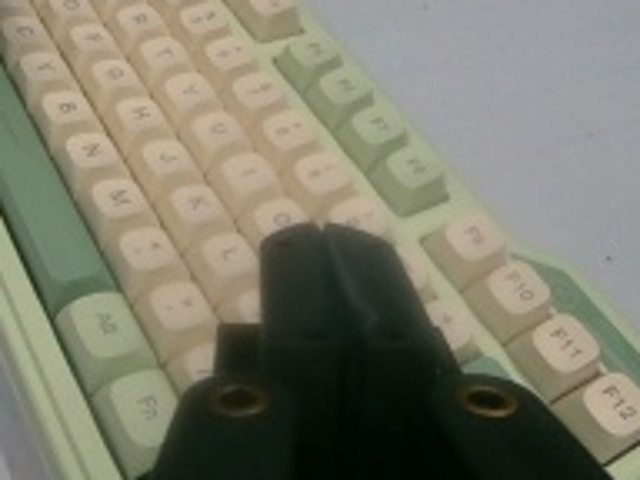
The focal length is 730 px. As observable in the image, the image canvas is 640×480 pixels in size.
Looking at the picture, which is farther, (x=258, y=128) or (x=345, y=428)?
(x=258, y=128)

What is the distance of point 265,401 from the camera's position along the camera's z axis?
0.074 metres

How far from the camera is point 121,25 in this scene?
239mm

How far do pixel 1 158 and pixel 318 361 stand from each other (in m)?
0.145

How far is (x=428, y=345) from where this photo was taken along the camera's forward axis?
84mm

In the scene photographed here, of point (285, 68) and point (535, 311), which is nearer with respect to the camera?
point (535, 311)

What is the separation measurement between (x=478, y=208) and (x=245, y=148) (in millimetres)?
73

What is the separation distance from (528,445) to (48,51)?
20.1 cm

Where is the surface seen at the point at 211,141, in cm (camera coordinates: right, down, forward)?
(-3.2, -2.9, 21.4)

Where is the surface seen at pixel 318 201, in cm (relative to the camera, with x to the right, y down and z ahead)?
(-0.1, -1.1, 20.6)

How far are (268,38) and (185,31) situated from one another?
30 millimetres

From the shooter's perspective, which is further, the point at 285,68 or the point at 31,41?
the point at 285,68

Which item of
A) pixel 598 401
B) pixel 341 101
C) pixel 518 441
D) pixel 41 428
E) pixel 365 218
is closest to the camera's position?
pixel 518 441

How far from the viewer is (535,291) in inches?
7.73

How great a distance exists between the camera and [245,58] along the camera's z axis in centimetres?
23.7

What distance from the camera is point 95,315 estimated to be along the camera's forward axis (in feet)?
0.551

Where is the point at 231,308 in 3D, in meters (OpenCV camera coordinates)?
(-0.022, 0.017, 0.179)

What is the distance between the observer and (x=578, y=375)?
18.5 cm

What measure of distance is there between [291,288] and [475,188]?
19.8 centimetres

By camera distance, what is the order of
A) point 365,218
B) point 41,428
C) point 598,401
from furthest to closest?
point 365,218, point 598,401, point 41,428

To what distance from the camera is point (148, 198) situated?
20.2cm

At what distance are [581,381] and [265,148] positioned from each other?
0.108 meters

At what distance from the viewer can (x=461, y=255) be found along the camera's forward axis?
202 mm
